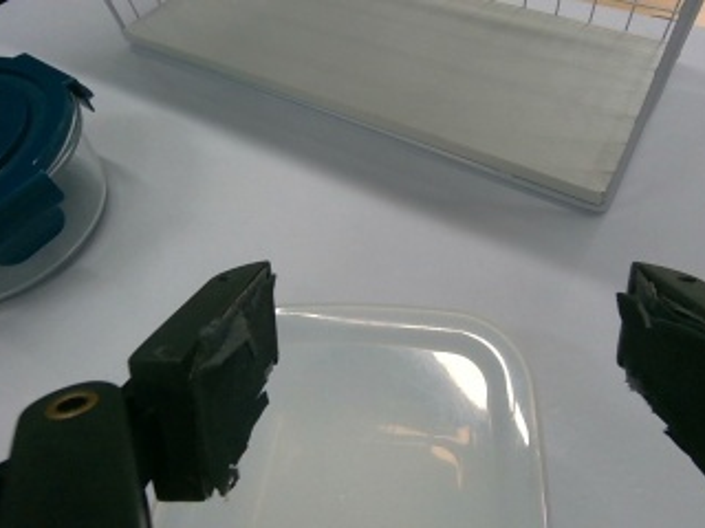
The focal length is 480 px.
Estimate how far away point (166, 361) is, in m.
0.064
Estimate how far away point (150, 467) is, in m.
0.068
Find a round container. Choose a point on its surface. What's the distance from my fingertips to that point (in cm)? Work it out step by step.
Where the fingertips would meet: pixel (444, 300), depth: about 11.2 cm
Round container: pixel (23, 181), depth: about 21.4 cm
Ahead = object depth - fingertip depth = 21.4 - 11.2 = 10.2 cm
Right of the fingertips: about -18.2 cm
Down from the fingertips: about -4.6 cm
Total distance = sqrt(ahead^2 + right^2 + down^2) = sqrt(10.2^2 + (-18.2)^2 + (-4.6)^2) = 21.4 cm
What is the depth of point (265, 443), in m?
0.211
